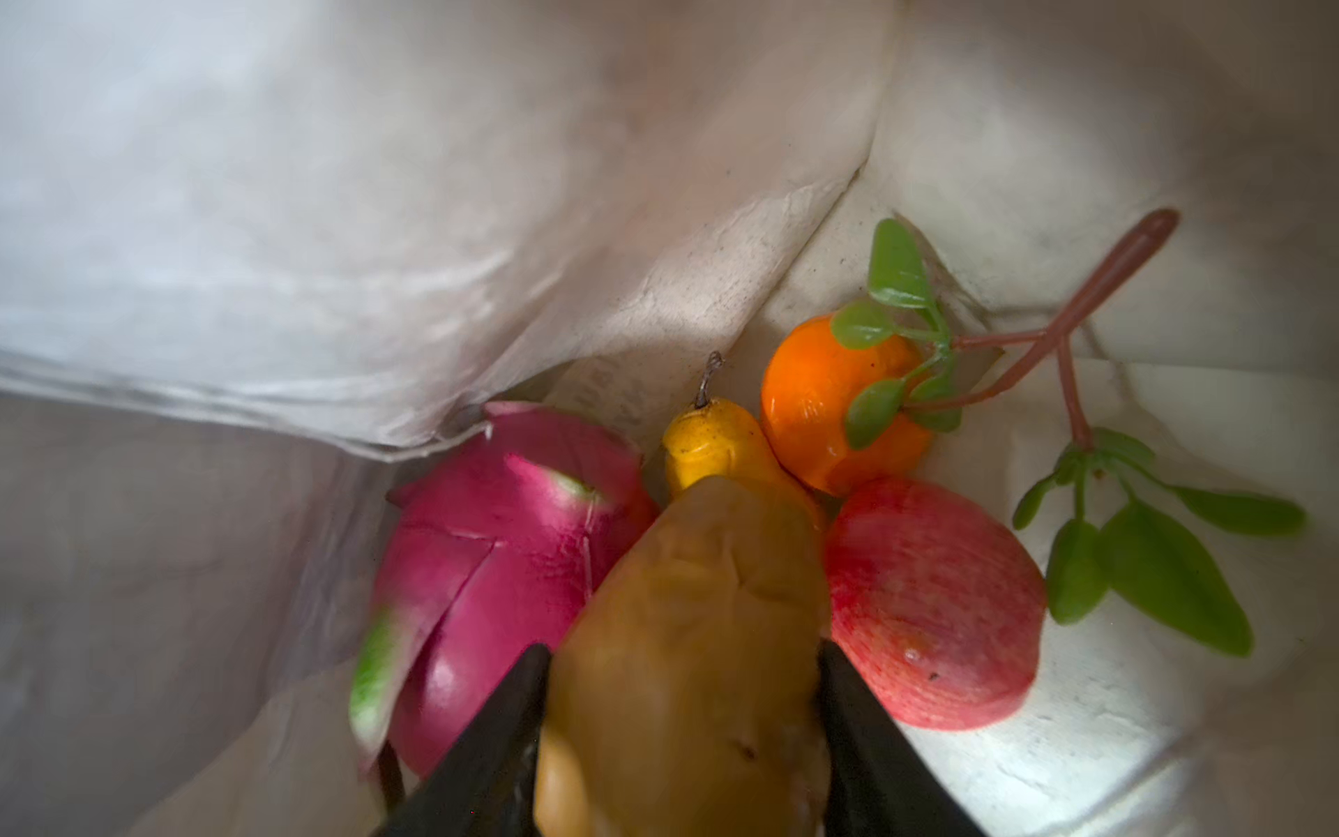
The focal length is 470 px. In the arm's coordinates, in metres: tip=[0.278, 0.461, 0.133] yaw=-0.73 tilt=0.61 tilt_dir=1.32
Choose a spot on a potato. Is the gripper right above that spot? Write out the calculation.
Potato: at (696, 579)
Spot straight below the gripper: (671, 671)
Offset right in the picture ≈ 0.007 m
Offset up in the picture ≈ 0.020 m
Picture right, in the arm's axes = (cos(yaw), sin(yaw)) = (cos(-0.73), sin(-0.73)) = (0.745, -0.667)
Picture up, in the arm's axes = (-sin(yaw), cos(yaw)) = (0.667, 0.745)
Move = offset right · picture right + offset up · picture up = 0.007 · (0.745, -0.667) + 0.020 · (0.667, 0.745) = (0.019, 0.010) m
Goal = tip + move = (0.278, 0.461) + (0.019, 0.010) = (0.297, 0.471) m
Distance to move = √(0.019² + 0.010²) = 0.021 m
Lined up (within 0.02 m)? 0.021 ≥ 0.02, so no
